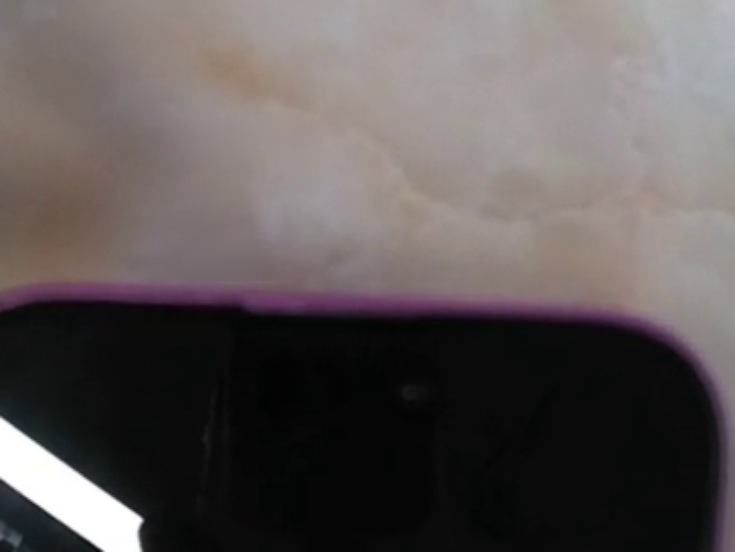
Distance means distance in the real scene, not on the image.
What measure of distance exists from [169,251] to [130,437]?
29mm

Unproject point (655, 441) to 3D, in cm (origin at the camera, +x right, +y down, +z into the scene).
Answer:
(3.9, 2.2, 13.7)

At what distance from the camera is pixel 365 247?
14.4 centimetres

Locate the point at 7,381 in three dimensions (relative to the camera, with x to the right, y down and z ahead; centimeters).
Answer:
(-4.8, 1.4, 13.1)

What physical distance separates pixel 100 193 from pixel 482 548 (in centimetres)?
7.3

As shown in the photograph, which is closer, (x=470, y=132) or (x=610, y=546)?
(x=610, y=546)

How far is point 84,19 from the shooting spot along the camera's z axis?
0.508 ft

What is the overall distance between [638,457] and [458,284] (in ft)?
0.111

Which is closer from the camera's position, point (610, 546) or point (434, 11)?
point (610, 546)

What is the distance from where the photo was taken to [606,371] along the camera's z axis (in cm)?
13.9

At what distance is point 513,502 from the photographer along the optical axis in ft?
0.421

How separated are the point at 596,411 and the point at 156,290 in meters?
0.062

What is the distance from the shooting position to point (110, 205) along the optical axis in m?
0.144

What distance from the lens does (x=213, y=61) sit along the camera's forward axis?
0.153m

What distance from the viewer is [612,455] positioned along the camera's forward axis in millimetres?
135

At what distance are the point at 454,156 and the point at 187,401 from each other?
0.053m

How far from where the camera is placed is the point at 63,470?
12.5cm

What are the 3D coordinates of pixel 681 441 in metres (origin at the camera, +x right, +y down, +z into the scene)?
(0.043, 0.022, 0.137)

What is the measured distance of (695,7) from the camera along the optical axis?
6.35 inches

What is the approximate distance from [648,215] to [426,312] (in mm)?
37
